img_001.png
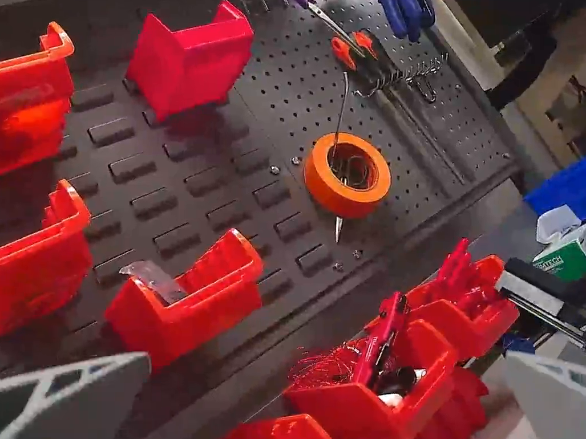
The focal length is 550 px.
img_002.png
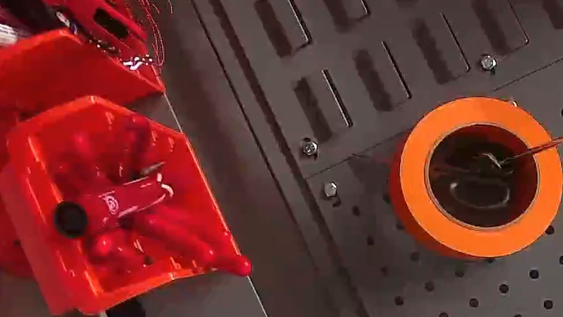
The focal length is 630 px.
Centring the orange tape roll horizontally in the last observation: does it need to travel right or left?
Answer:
left
